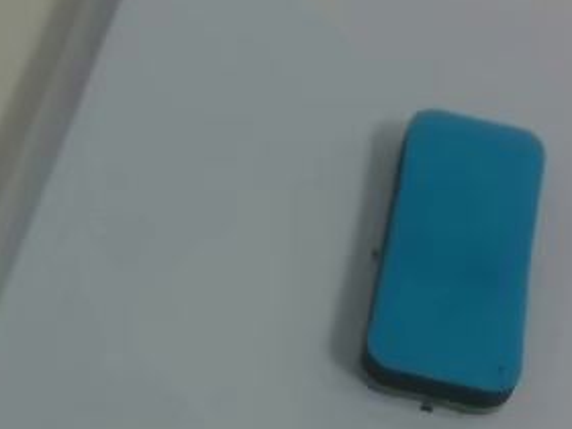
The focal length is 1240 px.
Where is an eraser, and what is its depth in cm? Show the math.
Pixel: (456, 258)
Endpoints: (382, 249), (530, 272)
Size in pixels = sqrt((530 - 382)^2 + (272 - 249)^2) = 150 px
Real size: about 4.7 cm
Depth = focal length * real size / size in pixels = 1240 * 4.7 / 150 = 38.9 cm
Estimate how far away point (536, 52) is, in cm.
47.6
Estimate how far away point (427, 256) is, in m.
0.394
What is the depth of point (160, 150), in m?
0.448
